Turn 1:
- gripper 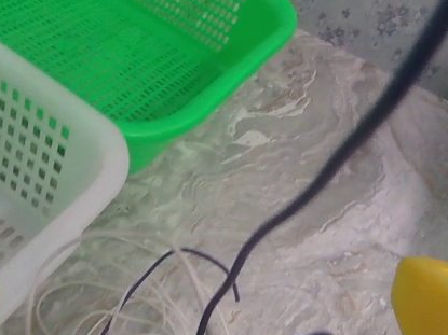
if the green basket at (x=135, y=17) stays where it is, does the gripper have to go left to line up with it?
Yes.
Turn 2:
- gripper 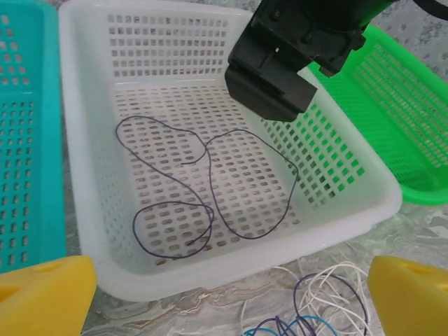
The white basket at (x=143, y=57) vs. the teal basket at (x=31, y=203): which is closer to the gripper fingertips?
The teal basket.
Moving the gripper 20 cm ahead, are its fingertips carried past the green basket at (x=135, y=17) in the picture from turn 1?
No.
